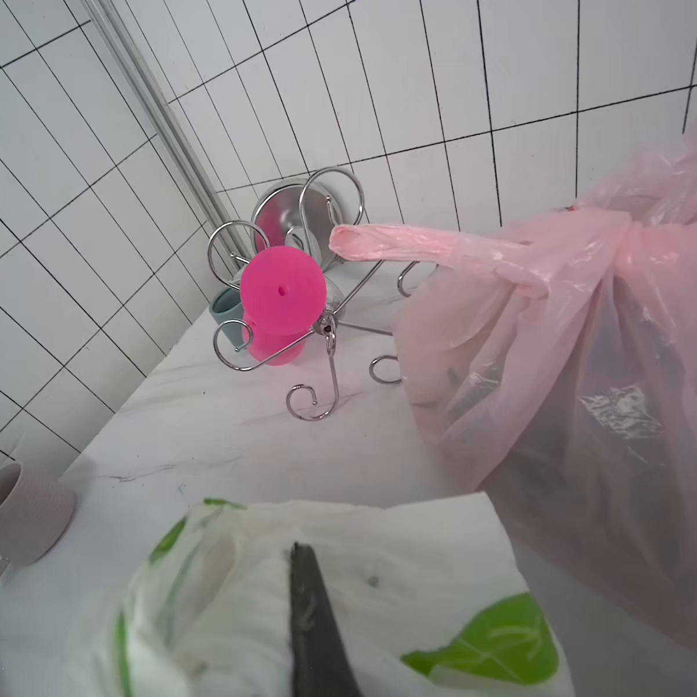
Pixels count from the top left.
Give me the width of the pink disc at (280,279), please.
Approx. 0.076 m.
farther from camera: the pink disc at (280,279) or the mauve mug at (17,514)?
The mauve mug.
